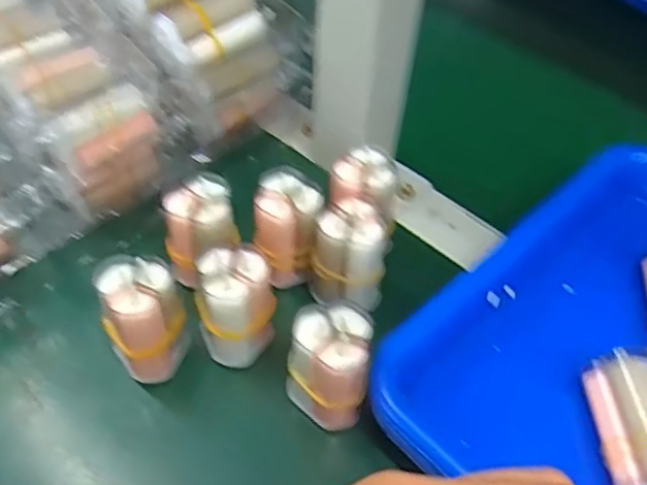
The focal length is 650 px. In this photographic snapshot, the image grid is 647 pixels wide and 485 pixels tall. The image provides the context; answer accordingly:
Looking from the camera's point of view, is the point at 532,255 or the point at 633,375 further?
the point at 532,255

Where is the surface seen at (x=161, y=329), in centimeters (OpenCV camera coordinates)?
(-7.8, 4.2, 31.1)

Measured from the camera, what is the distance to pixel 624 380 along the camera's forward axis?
30.3 centimetres

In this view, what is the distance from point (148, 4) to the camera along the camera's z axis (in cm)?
37.6

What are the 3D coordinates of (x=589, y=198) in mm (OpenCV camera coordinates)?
(150, -25, 377)

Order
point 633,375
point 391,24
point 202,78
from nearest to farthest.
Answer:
1. point 633,375
2. point 391,24
3. point 202,78

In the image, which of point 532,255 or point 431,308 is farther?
point 532,255

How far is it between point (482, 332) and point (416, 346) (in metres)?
0.046

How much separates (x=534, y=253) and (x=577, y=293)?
0.033m

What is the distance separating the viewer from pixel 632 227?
1.262ft

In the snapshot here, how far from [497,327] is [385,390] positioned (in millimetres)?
82

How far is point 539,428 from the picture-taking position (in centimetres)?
33.0

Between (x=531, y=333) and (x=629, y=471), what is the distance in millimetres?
86

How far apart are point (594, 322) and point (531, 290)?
40mm

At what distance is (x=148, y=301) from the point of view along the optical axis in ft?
0.974

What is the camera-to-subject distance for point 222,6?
0.367m

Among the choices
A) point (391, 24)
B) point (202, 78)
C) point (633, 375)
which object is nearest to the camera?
point (633, 375)

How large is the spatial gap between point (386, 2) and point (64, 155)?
19.1cm

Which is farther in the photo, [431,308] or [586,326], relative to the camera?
[586,326]

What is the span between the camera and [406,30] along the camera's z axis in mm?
355

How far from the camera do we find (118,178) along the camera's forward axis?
39.5 centimetres

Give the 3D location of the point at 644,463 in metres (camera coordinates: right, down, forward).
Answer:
(0.134, 0.092, 0.282)

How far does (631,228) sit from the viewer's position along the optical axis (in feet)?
1.260
